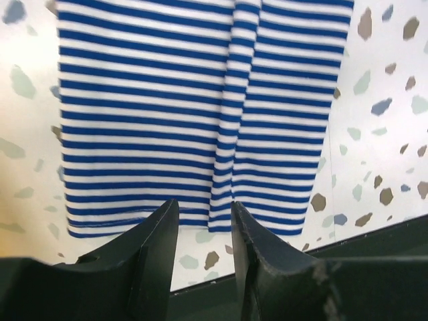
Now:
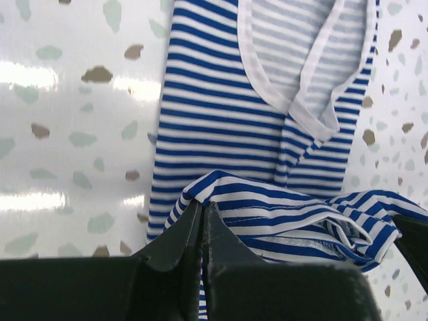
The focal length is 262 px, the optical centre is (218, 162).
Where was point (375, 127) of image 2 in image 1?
out of view
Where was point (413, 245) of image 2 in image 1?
moved
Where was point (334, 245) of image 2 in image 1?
out of view
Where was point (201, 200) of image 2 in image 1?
moved
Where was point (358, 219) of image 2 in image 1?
out of view
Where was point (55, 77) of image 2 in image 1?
out of view
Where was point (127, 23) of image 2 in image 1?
out of view
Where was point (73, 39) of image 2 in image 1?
out of view
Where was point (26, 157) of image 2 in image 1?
out of view
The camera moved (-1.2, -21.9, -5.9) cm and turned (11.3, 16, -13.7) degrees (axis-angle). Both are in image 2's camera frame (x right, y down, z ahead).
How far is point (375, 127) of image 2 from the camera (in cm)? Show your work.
Same point in image 1: out of view, so can't triangulate
Depth by eye: about 28.1 cm
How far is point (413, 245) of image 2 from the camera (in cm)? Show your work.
Same point in image 1: it moved, so can't triangulate
Depth by eye: about 16.9 cm
